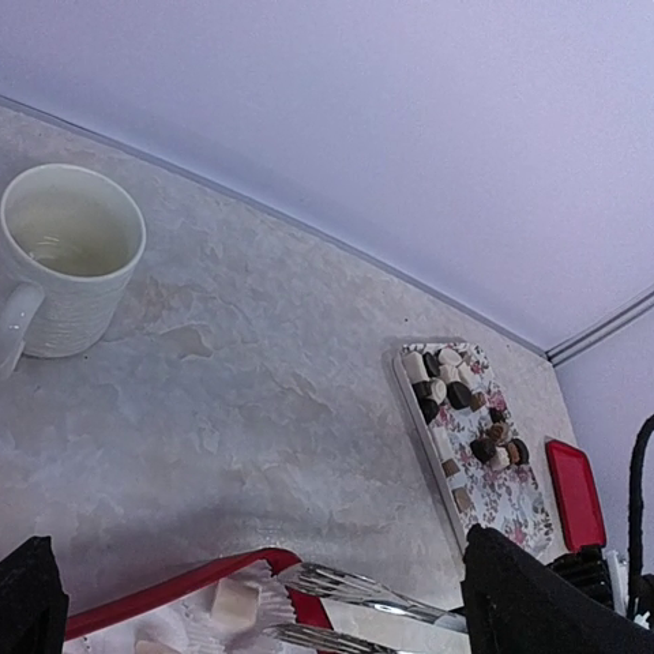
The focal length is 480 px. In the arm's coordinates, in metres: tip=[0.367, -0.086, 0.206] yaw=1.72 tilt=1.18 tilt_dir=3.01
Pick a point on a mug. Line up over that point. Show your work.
Mug: pixel (66, 241)
Going straight down, the gripper lands at: (66, 599)
Offset right in the picture ≈ -0.049 m
Offset up in the picture ≈ 0.223 m
Picture right, in the arm's axes = (cos(yaw), sin(yaw)) = (cos(1.72), sin(1.72)) = (-0.149, 0.989)
Picture up, in the arm's axes = (-sin(yaw), cos(yaw)) = (-0.989, -0.149)
Move = offset right × picture right + offset up × picture up = -0.049 × (-0.149, 0.989) + 0.223 × (-0.989, -0.149) = (-0.213, -0.082) m
Goal = tip + move = (0.367, -0.086) + (-0.213, -0.082) = (0.154, -0.168) m
Length of the move = √((-0.213)² + (-0.082)²) = 0.228 m
Already lined up (within 0.02 m)? 0.228 ≥ 0.02, so no
